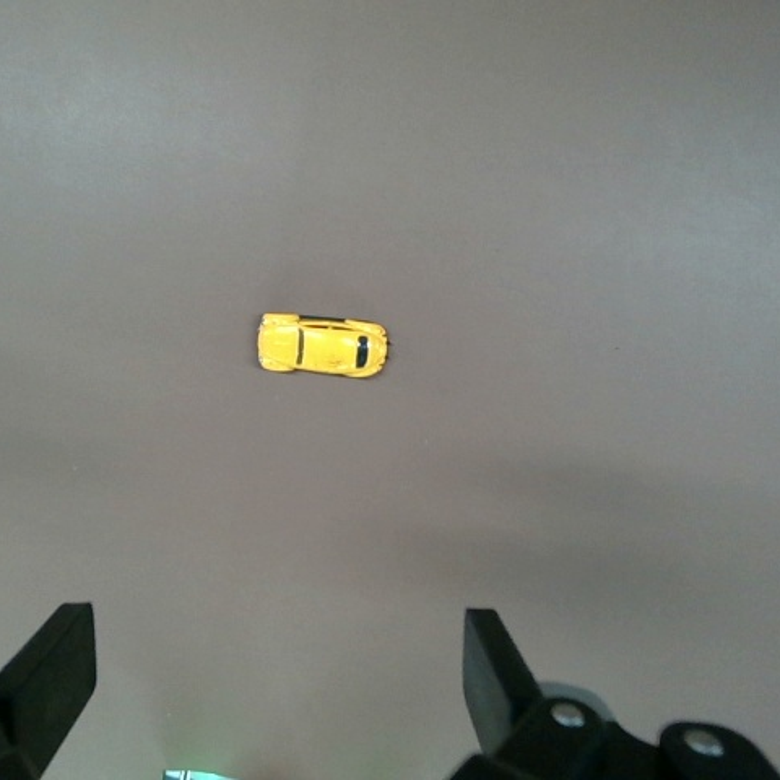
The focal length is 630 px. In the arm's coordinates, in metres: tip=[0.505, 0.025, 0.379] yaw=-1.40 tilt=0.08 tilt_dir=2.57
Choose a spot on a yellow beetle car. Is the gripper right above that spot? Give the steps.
Yellow beetle car: at (294, 342)
Spot straight below the gripper: (332, 384)
Gap right in the picture ≈ -0.030 m
Gap up in the picture ≈ 0.039 m
Picture right, in the arm's axes = (cos(yaw), sin(yaw)) = (cos(-1.40), sin(-1.40)) = (0.170, -0.985)
Picture up, in the arm's axes = (-sin(yaw), cos(yaw)) = (0.985, 0.170)
Move = gap right · picture right + gap up · picture up = -0.030 · (0.170, -0.985) + 0.039 · (0.985, 0.170) = (0.033, 0.036) m
Target = tip + move = (0.505, 0.025) + (0.033, 0.036) = (0.538, 0.061) m
Distance to move = √(0.033² + 0.036²) = 0.049 m
Lined up (within 0.02 m)? 0.049 ≥ 0.02, so no
